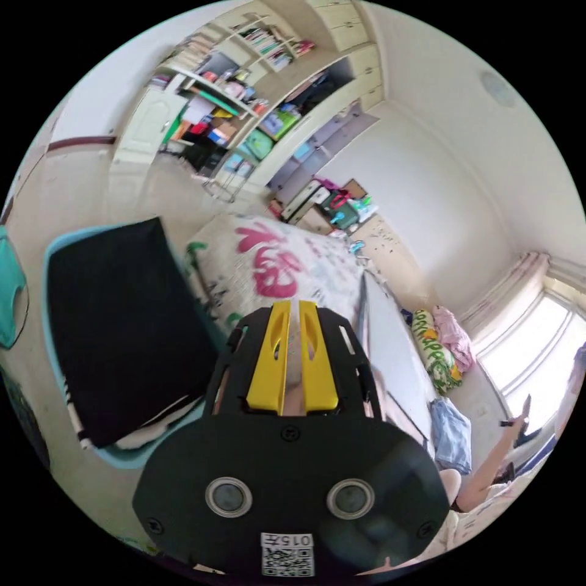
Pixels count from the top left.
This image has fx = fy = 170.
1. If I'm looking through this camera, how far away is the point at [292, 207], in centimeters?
~290.9 centimeters
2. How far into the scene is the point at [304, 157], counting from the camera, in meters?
~2.877 meters
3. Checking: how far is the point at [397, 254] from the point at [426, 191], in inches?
~57.0 inches
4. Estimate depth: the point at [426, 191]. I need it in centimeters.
~228.6 centimeters
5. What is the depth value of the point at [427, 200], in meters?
~2.341 meters
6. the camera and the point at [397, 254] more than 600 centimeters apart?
no
